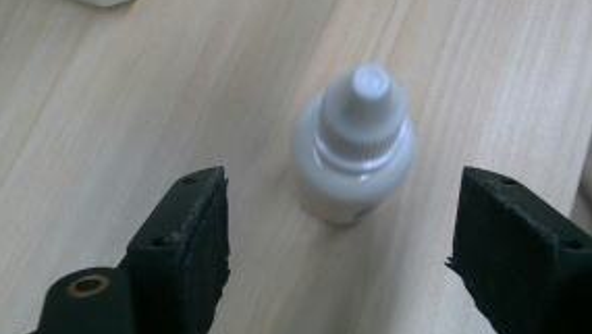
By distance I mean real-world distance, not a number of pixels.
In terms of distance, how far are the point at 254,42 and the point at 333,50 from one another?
30 mm

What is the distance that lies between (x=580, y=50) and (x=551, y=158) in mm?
45

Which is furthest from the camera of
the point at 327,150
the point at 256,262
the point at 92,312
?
the point at 256,262

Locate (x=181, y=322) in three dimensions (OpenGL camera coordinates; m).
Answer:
(-0.018, -0.025, -0.072)

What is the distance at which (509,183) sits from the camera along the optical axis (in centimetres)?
9.3

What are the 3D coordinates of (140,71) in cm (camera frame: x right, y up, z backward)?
(-5.8, 3.6, -17.0)

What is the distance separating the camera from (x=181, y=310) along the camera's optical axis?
0.235ft

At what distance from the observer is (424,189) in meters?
0.157

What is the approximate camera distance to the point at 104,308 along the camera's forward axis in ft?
0.206

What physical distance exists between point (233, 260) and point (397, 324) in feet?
0.192

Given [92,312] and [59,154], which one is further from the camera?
[59,154]

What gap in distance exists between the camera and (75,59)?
17.2cm

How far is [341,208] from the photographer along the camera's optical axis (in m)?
0.123

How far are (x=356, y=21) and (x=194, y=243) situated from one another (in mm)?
124

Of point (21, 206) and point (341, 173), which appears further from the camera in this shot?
point (21, 206)

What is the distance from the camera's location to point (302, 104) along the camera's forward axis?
165 mm

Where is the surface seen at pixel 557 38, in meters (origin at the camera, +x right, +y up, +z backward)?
(0.099, 0.049, -0.169)

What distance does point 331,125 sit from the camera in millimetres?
88

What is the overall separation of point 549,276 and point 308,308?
0.301ft

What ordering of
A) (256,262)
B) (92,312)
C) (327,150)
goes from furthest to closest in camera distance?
(256,262) → (327,150) → (92,312)

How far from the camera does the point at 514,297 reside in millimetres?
80

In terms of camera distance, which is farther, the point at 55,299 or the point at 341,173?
the point at 341,173

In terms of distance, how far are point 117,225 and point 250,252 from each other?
48 mm
